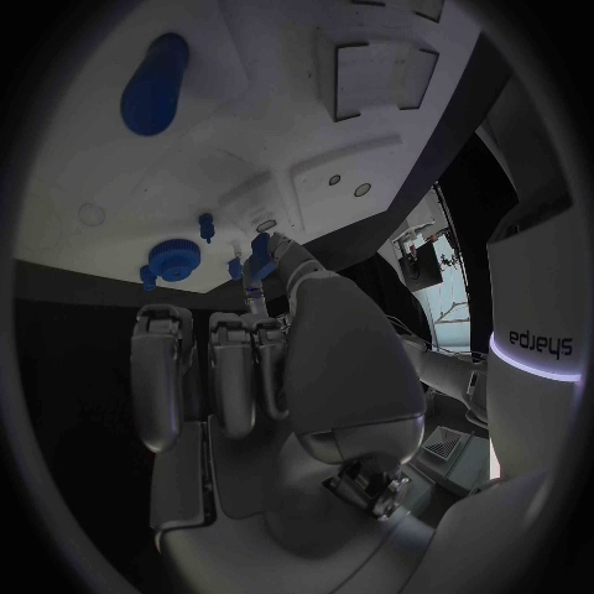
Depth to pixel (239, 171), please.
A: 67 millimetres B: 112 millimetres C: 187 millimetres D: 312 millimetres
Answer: B: 112 millimetres
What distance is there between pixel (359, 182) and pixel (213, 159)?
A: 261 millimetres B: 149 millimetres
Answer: B: 149 millimetres
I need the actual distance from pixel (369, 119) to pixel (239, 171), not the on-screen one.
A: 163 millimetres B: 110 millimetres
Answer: B: 110 millimetres
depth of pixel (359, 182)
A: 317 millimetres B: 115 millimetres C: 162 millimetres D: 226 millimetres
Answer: C: 162 millimetres
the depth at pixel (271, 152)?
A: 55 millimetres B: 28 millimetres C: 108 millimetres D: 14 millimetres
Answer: C: 108 millimetres
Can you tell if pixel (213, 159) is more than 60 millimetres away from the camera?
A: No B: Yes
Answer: B: Yes
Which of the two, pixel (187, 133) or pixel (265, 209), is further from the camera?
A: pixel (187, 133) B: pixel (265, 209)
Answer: B: pixel (265, 209)
